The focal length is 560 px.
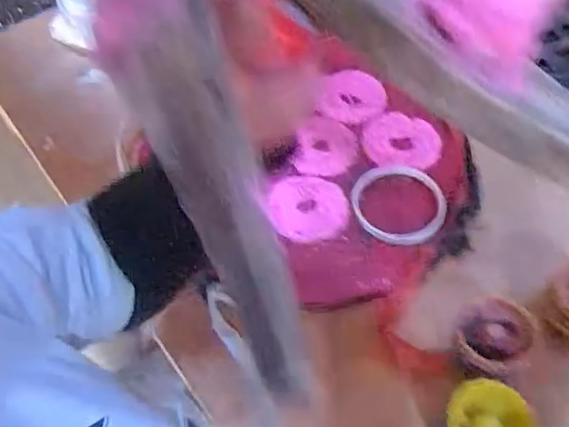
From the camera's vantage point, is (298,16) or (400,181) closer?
(298,16)

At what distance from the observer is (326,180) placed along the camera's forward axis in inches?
22.87

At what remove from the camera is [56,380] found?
313 millimetres

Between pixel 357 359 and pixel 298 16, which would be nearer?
pixel 298 16

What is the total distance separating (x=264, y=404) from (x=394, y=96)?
39.6 cm

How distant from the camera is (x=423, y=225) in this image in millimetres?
543

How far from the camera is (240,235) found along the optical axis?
0.395ft

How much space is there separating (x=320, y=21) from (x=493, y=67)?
6.6 centimetres

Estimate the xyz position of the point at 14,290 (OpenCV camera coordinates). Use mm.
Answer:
(-155, 44, 320)

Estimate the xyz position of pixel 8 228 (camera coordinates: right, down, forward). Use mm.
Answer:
(-168, 9, 340)

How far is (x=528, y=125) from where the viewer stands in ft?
0.64

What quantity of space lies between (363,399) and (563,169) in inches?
12.09

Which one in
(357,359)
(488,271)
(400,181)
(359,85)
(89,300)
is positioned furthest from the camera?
(359,85)

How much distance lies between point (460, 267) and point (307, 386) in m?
0.18

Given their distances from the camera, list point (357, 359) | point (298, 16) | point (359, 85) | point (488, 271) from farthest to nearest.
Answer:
1. point (359, 85)
2. point (488, 271)
3. point (357, 359)
4. point (298, 16)

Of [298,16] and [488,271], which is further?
[488,271]

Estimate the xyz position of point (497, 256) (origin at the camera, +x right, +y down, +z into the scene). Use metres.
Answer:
(0.203, 0.041, 0.529)

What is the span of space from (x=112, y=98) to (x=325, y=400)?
44.8 centimetres

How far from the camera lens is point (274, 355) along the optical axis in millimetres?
479

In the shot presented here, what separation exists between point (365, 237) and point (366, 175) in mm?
76

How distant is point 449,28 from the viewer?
197mm

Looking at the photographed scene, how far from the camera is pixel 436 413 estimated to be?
1.458ft

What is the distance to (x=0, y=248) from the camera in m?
0.33
